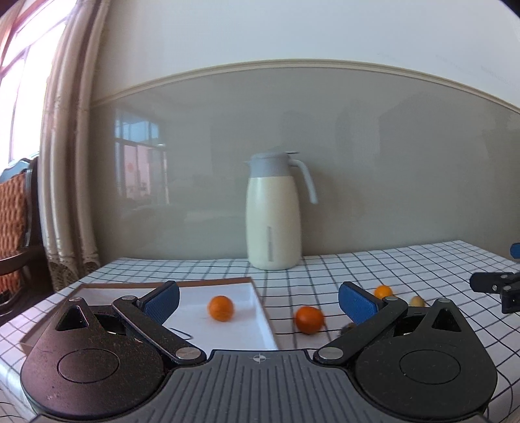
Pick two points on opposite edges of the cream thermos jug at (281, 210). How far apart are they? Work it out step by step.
Physical size ~ 27.2 cm
Endpoints: (280, 269), (283, 152)
Size in pixels = sqrt((283 - 280)**2 + (269 - 152)**2) = 117 px
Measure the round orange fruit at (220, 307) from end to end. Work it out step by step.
Physical size ~ 4.0 cm
Endpoints: (209, 302), (233, 314)
Size in pixels = sqrt((233 - 209)**2 + (314 - 302)**2) = 27 px
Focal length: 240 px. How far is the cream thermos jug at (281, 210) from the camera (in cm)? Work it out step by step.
Distance from the camera = focal length * physical size / size in pixels = 240 * 27.2 / 117 = 55.8 cm
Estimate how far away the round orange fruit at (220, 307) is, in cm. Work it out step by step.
Distance from the camera = focal length * physical size / size in pixels = 240 * 4.0 / 27 = 35.6 cm
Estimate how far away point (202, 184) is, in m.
0.672
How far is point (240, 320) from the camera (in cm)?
35.4
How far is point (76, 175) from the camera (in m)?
0.600
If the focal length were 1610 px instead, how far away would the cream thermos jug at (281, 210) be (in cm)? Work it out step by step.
Distance from the camera = focal length * physical size / size in pixels = 1610 * 27.2 / 117 = 374.3 cm
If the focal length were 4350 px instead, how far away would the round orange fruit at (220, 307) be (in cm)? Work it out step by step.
Distance from the camera = focal length * physical size / size in pixels = 4350 * 4.0 / 27 = 644.4 cm
